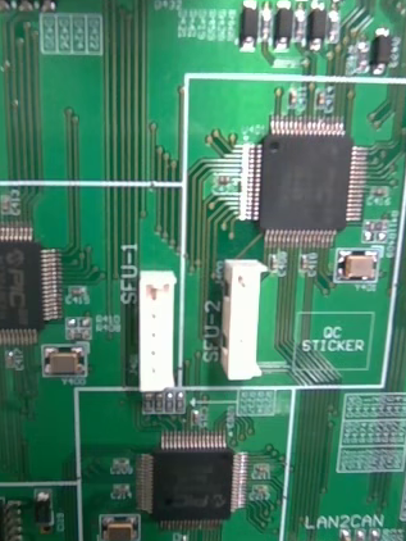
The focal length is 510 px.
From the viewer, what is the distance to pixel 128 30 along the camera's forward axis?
0.169ft

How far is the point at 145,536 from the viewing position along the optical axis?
0.061 m

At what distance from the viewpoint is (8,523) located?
5.8 cm

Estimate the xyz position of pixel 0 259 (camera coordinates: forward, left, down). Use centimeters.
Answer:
(5.2, 2.2, -0.1)

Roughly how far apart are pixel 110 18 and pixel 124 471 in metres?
0.050

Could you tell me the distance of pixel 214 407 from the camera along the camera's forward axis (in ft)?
0.195

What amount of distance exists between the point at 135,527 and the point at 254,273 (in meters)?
0.036

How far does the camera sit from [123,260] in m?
0.055

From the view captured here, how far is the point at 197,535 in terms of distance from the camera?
0.062 meters

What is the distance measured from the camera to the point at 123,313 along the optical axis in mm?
56

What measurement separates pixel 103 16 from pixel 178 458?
0.160 feet

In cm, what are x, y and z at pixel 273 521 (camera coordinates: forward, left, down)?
(6.3, -0.9, 3.2)

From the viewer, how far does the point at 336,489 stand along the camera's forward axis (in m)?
0.063

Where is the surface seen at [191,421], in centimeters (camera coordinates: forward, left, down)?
(5.9, 0.1, 1.8)

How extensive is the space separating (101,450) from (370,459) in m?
0.034

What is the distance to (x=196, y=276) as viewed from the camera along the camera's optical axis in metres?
0.056

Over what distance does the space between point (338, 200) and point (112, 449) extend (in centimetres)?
3.9

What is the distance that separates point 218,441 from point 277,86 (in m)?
0.040
